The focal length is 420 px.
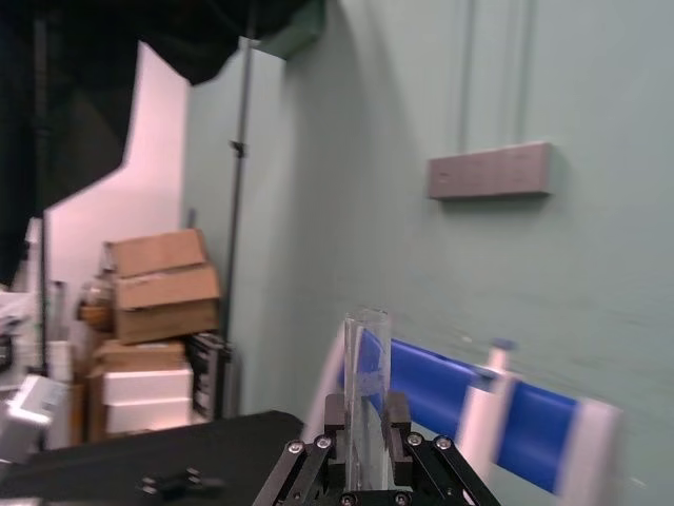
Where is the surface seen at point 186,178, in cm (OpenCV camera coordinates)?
(-94.6, -49.7, 253.7)

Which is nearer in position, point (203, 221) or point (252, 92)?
point (252, 92)

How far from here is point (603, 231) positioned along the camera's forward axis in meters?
0.655

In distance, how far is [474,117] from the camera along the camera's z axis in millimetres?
857

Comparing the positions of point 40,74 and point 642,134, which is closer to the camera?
point 642,134

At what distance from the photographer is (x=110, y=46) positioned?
3.689ft

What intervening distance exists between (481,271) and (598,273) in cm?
21.8

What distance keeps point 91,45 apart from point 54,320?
1.813 meters

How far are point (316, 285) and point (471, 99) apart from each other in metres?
0.708

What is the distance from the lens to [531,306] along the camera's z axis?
747 millimetres

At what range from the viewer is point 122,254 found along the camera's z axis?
1.702m

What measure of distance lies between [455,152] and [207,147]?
1708mm

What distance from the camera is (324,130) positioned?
130.9 centimetres

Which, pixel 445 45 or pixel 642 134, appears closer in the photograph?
pixel 642 134

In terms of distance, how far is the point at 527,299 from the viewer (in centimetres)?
75.3

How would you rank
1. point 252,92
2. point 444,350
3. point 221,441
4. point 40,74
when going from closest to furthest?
point 221,441, point 444,350, point 40,74, point 252,92

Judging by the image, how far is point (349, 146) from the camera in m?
1.203

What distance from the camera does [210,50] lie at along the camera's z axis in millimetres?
1167

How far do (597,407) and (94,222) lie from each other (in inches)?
105.77

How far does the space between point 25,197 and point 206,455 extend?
31.69 inches

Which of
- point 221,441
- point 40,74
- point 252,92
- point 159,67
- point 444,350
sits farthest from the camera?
point 159,67

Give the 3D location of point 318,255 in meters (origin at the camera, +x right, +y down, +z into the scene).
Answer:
(-0.071, -0.013, 1.312)

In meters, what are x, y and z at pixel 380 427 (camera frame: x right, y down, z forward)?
(0.014, 0.061, 0.151)
